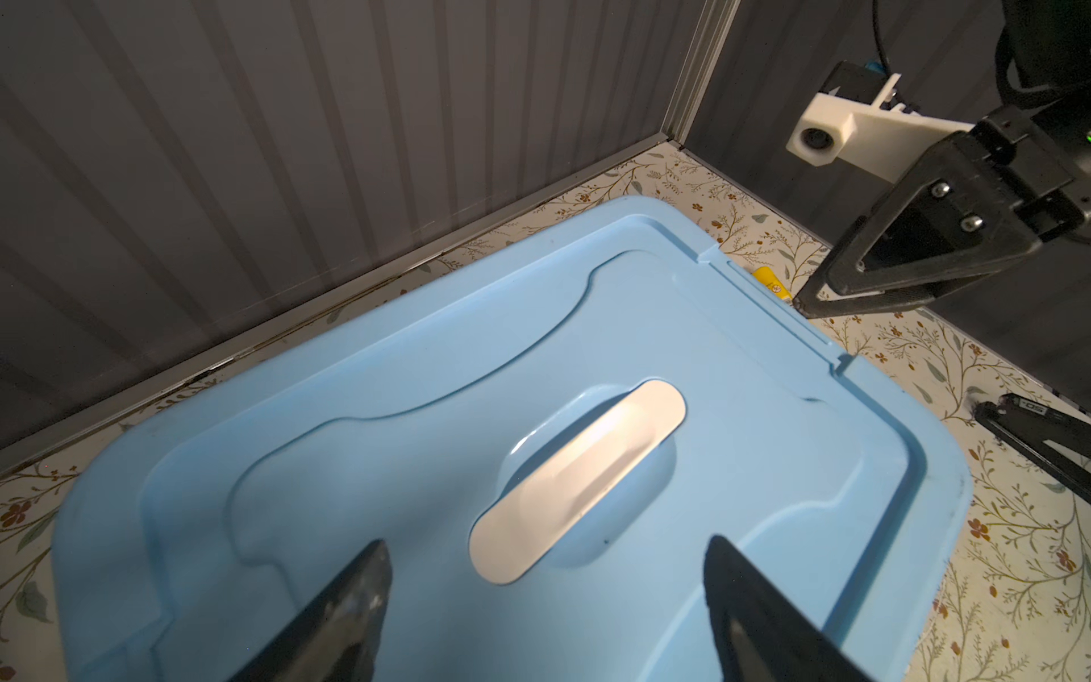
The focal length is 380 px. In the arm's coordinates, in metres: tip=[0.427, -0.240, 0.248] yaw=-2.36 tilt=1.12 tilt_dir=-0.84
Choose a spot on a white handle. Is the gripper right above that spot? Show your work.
White handle: pixel (524, 524)
Spot straight below the gripper: (529, 590)
Gap right in the picture ≈ -0.001 m
Gap up in the picture ≈ 0.020 m
Picture right, in the arm's axes = (cos(yaw), sin(yaw)) = (cos(-2.36), sin(-2.36)) = (-0.710, -0.704)
Picture up, in the arm's axes = (-sin(yaw), cos(yaw)) = (0.704, -0.710)
Move = gap right * picture right + gap up * picture up = -0.001 * (-0.710, -0.704) + 0.020 * (0.704, -0.710) = (0.015, -0.013) m
Target = tip + move = (0.427, -0.240) + (0.015, -0.013) = (0.442, -0.253) m
Length of the move = sqrt(0.015^2 + (-0.013)^2) = 0.01985 m
Lined up (within 0.02 m)? 0.01985 < 0.02, so yes
